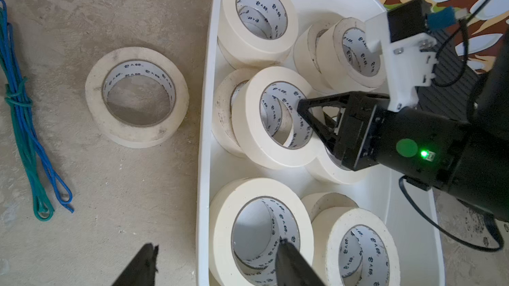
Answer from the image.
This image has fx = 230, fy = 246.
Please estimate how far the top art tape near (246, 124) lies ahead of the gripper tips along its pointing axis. 6.5 in.
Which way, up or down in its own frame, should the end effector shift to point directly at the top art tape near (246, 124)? Down.
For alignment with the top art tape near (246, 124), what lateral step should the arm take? 1.1 in to the right.
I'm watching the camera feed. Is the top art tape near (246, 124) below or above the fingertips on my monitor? Above.
